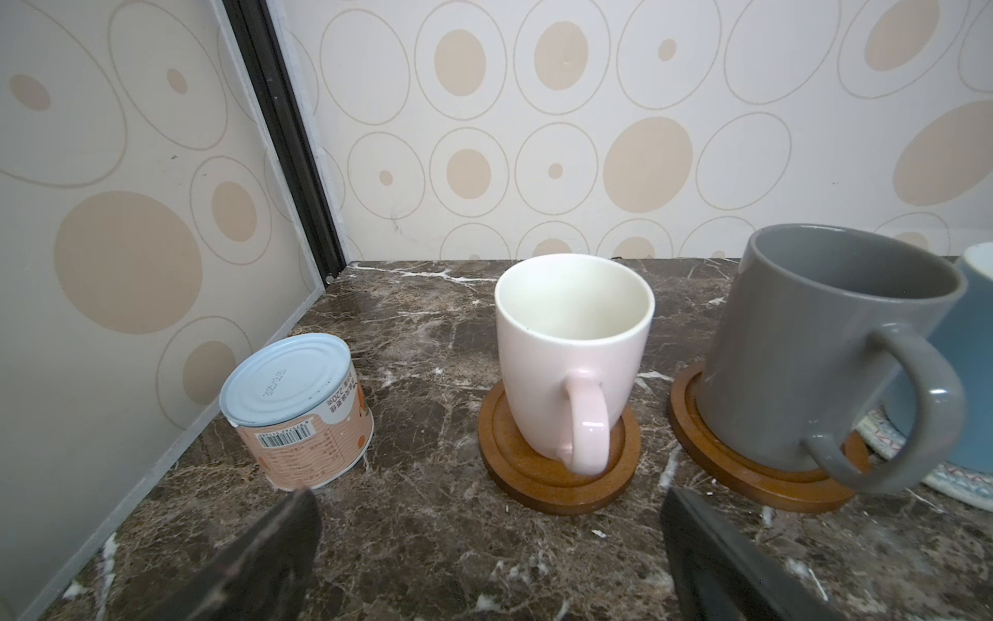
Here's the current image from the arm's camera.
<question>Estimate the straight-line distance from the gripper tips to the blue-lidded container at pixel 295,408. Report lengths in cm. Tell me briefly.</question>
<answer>About 15.1 cm straight-line.</answer>
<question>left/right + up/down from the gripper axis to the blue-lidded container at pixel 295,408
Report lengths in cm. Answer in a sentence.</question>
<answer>It's 10.9 cm left and 4.6 cm down in the gripper's frame.</answer>
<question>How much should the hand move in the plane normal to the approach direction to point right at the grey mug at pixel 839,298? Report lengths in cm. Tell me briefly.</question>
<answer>You'd move 15.1 cm right and 2.5 cm up.</answer>
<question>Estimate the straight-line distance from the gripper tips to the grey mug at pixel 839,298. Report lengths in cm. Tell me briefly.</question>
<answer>About 17.0 cm straight-line.</answer>
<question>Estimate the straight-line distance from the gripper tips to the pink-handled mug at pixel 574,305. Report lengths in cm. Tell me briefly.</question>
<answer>About 14.6 cm straight-line.</answer>
